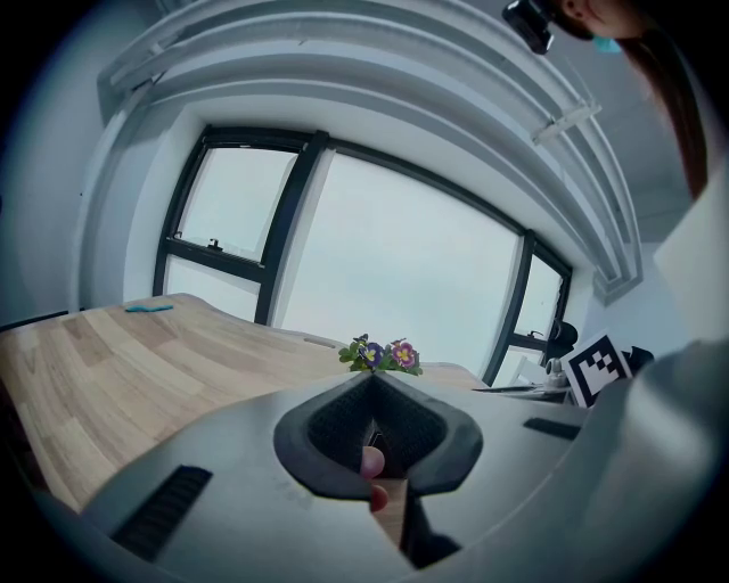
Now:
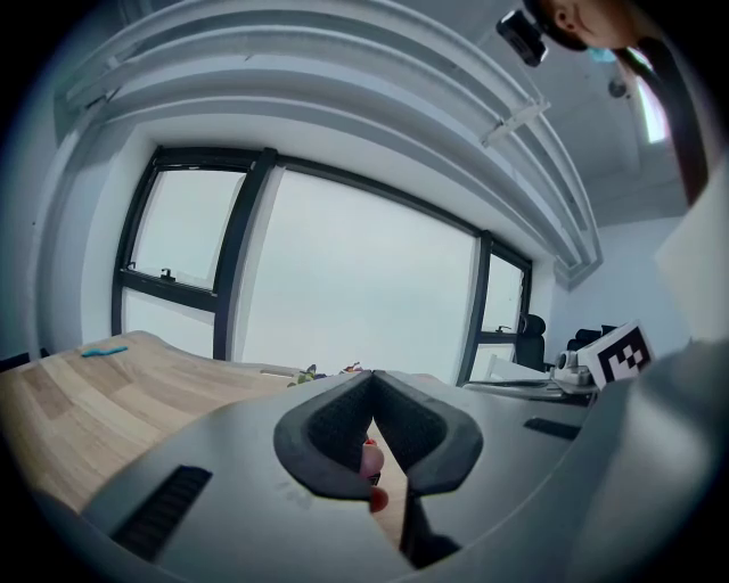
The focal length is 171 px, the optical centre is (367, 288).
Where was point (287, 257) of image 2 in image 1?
[334, 237]
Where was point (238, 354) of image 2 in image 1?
[277, 325]
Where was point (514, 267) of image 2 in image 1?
[554, 271]
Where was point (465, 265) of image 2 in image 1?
[506, 263]
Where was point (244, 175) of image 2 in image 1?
[296, 156]
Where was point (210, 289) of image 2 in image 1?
[257, 261]
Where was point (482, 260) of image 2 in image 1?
[523, 260]
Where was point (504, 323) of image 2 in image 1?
[536, 329]
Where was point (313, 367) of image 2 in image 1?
[365, 335]
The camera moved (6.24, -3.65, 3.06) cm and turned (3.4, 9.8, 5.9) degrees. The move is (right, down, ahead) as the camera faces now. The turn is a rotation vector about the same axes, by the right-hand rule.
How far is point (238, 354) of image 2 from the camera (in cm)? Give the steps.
Match in image 1: (277, 325)
Lens distortion: too large to triangulate
Depth ≈ 79.7 cm
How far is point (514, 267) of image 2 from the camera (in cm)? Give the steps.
Match in image 1: (554, 271)
Lens distortion: too large to triangulate
Depth ≈ 144.1 cm
